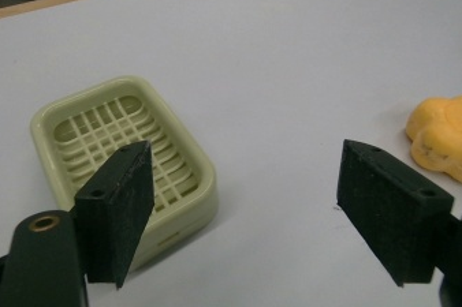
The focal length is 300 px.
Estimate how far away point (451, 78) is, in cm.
27.3
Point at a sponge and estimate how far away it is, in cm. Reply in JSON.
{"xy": [458, 139], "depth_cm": 18.6}
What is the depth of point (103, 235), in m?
0.069
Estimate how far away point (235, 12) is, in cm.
34.0
